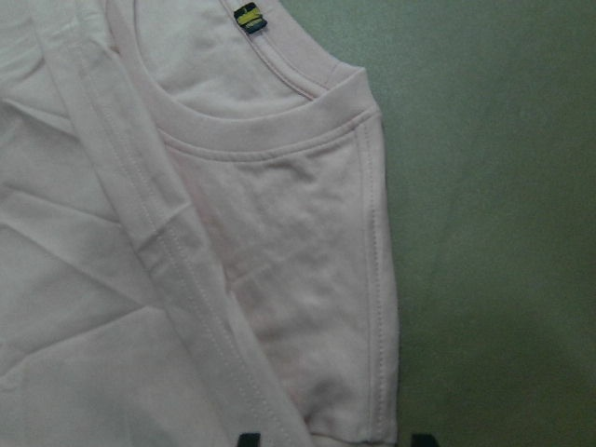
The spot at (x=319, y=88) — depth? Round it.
About 19 centimetres.

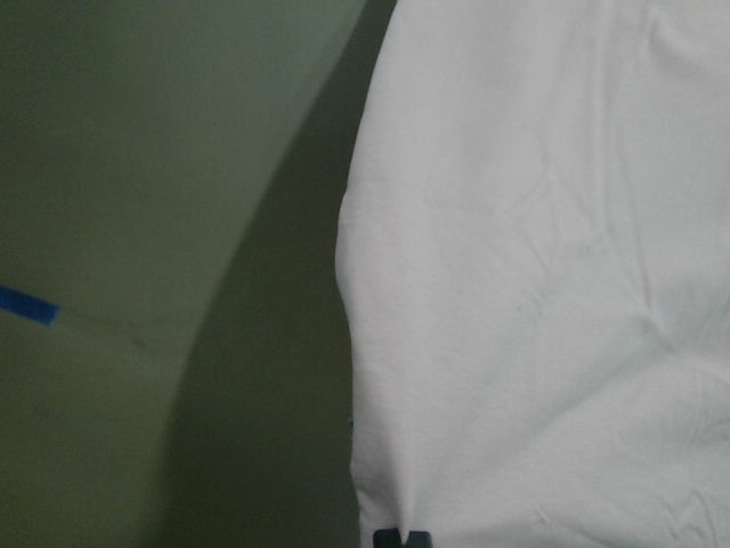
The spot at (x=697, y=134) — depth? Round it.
About 27 centimetres.

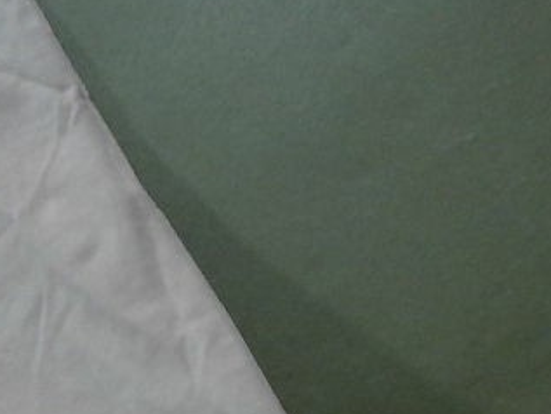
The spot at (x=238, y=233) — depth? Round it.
About 20 centimetres.

